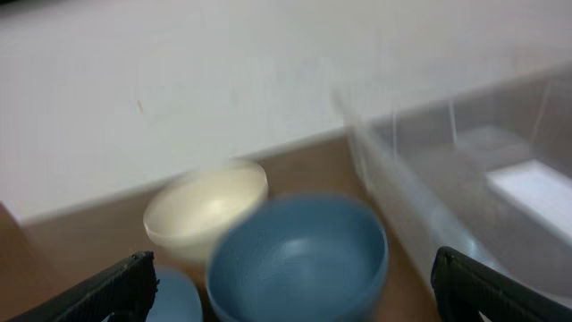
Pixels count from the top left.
- Please give the horizontal and the vertical move that line up the jaws with the blue bowl at pixel x=298, y=265. Report lengths in cm.
= right: 1.2, then down: 17.9
- Is the gripper going to be short of the blue bowl at pixel x=298, y=265 even after moving 37cm in the direction it points?
= no
